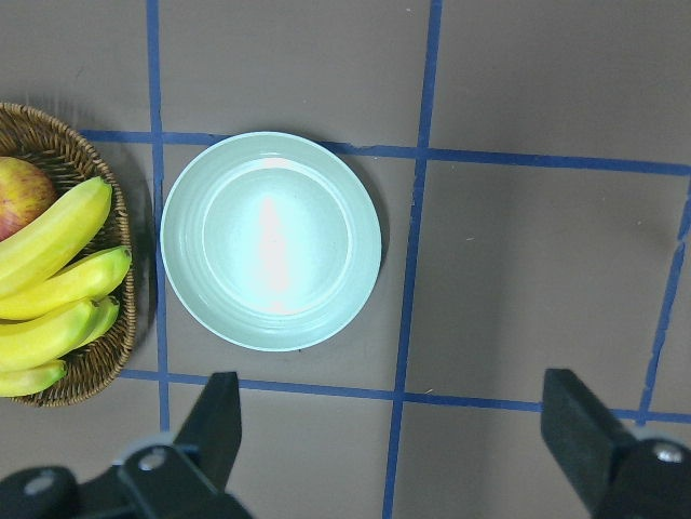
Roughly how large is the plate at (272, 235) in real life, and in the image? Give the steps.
Actual size ≈ 19.4 cm
Edges: (161, 241), (380, 241)
Apparent size = 380 − 161 = 219 px
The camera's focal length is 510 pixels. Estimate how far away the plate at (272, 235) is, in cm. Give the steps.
Depth = focal length × actual size / apparent size = 510 × 19.4 / 219 = 45.2 cm
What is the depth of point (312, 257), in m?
0.46
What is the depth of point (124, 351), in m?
0.46
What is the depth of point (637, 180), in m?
0.44
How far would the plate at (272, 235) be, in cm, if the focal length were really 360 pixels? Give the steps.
Depth = focal length × actual size / apparent size = 360 × 19.4 / 219 = 31.9 cm
